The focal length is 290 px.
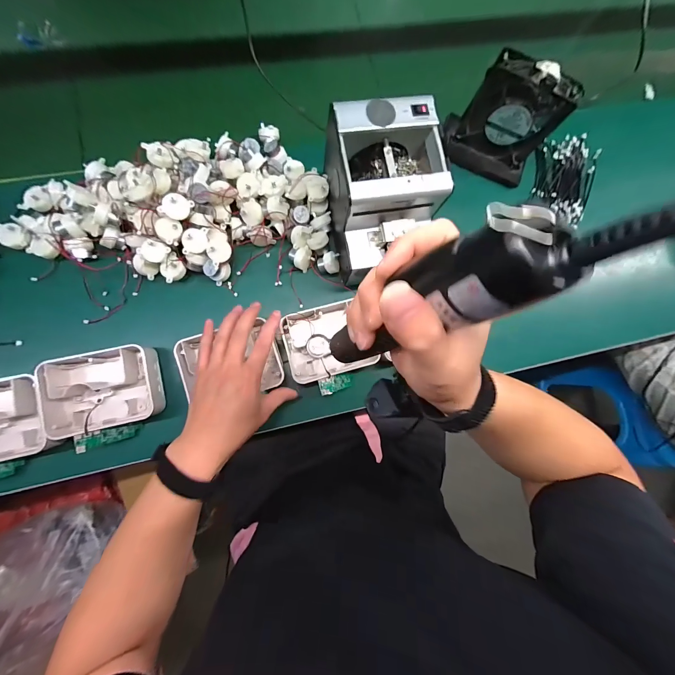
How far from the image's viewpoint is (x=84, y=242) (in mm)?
397

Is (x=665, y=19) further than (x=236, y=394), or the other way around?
(x=665, y=19)

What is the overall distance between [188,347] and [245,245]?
174mm

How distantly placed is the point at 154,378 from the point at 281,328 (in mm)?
187

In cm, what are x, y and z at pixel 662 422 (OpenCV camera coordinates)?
(80.8, 21.2, 71.7)

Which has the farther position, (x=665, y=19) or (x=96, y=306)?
(x=665, y=19)

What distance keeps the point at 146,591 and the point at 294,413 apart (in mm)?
234

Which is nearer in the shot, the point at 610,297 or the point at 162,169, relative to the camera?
the point at 162,169

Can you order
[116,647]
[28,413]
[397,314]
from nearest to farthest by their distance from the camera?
[397,314], [116,647], [28,413]

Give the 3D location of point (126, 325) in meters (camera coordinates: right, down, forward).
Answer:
(-0.309, -0.018, 0.422)

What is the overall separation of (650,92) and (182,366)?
3.263 ft

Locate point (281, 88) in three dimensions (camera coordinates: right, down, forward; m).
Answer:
(-0.108, -0.482, 0.558)

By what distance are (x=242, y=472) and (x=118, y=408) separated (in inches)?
7.66

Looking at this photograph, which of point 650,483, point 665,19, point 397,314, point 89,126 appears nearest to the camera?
point 397,314

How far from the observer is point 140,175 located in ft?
1.308

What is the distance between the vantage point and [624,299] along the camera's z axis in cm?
50.7

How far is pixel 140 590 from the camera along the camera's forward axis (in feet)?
0.898

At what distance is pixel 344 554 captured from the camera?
340 millimetres

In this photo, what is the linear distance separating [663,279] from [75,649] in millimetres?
921

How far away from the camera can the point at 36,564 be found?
60.2 centimetres

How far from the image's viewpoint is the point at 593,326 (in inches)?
19.73

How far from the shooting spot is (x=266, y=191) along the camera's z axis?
0.403m

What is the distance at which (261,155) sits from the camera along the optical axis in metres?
0.433
